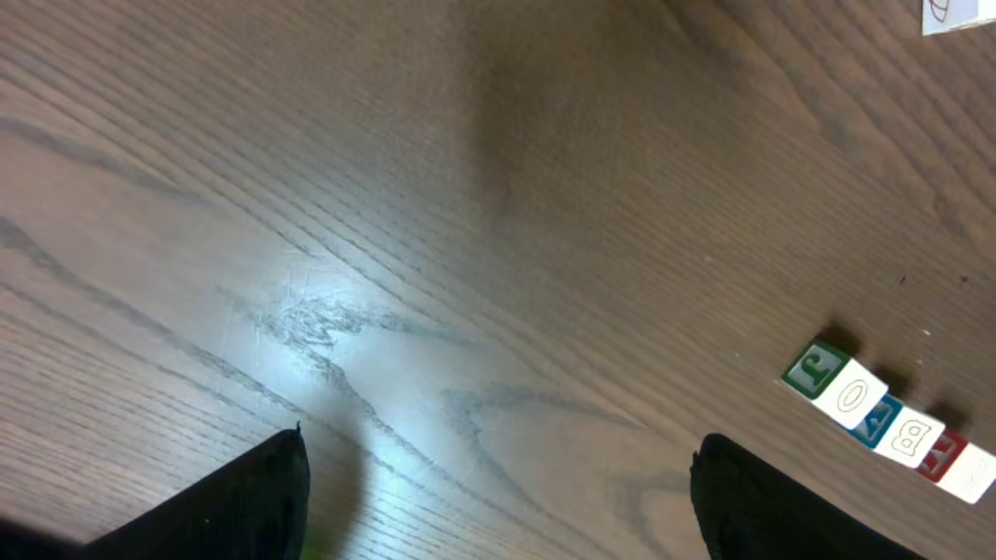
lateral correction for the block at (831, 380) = right
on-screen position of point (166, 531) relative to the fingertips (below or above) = below
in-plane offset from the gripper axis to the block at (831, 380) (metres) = 0.170 to the right and 0.087 down
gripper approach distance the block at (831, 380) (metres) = 0.139
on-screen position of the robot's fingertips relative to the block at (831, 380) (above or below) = below
